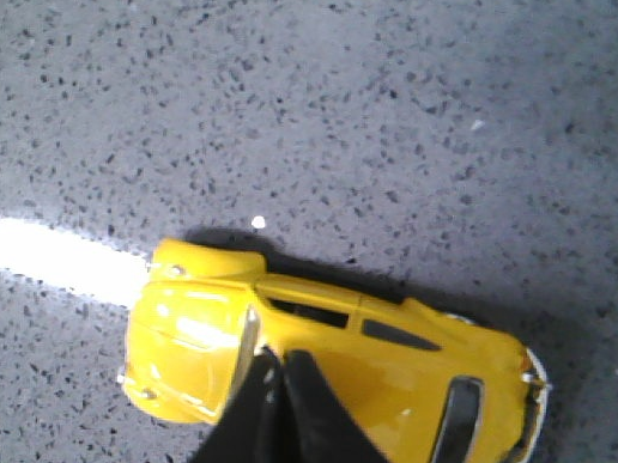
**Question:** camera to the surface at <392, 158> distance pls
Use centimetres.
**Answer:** 16.2 centimetres

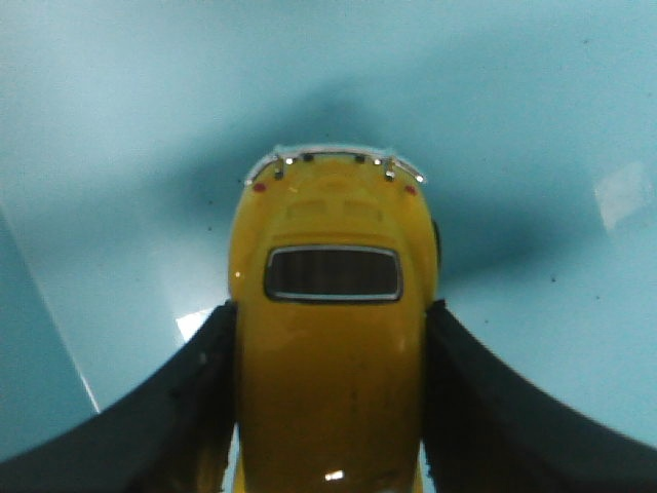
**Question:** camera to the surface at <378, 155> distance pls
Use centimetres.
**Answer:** 14.4 centimetres

